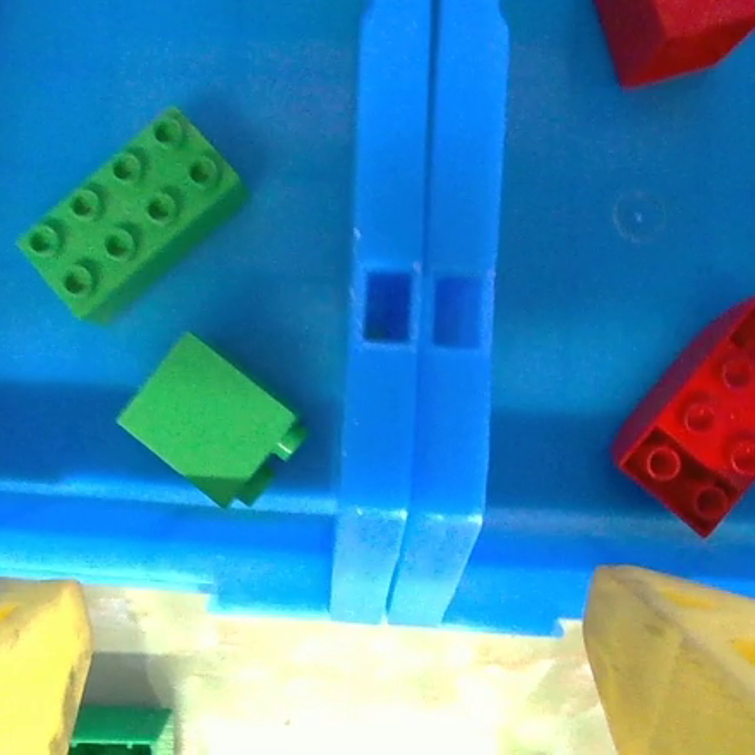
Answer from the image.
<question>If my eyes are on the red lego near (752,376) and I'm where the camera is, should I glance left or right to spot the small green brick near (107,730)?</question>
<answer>left</answer>
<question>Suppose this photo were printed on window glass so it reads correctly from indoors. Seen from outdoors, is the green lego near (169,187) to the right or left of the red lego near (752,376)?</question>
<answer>right</answer>
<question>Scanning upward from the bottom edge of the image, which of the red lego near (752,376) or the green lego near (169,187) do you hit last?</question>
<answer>the green lego</answer>
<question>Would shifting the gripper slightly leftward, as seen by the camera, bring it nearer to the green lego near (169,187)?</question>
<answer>yes</answer>
